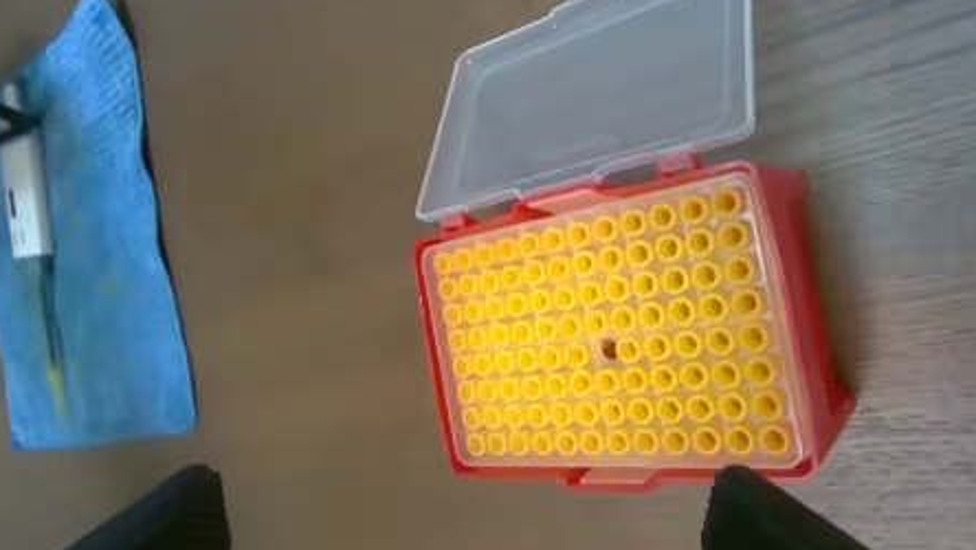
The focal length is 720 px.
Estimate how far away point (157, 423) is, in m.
0.488
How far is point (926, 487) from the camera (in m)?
0.215
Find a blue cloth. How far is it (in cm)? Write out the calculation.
Location: (128, 390)
Edges: (45, 51), (106, 442)
Size in pixels = √((106 - 45)² + (442 - 51)²) = 396 px
Actual size ≈ 30.3 cm
Depth = focal length · actual size / size in pixels = 720 · 30.3 / 396 = 55.1 cm
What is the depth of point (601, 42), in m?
0.266
